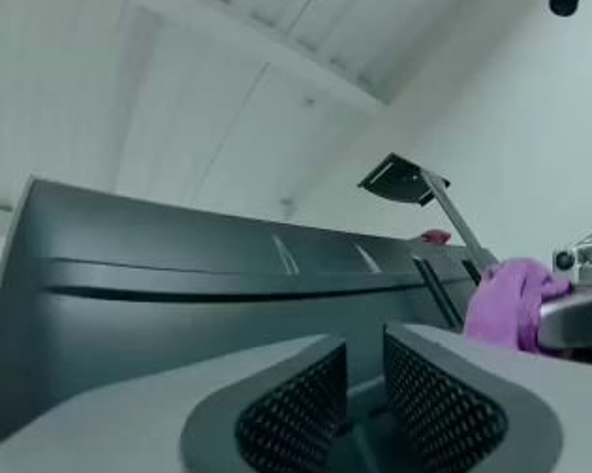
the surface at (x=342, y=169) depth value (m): 1.853
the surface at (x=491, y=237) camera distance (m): 1.041
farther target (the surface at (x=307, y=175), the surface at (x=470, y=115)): surface at (x=307, y=175)
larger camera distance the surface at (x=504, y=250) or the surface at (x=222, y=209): surface at (x=222, y=209)
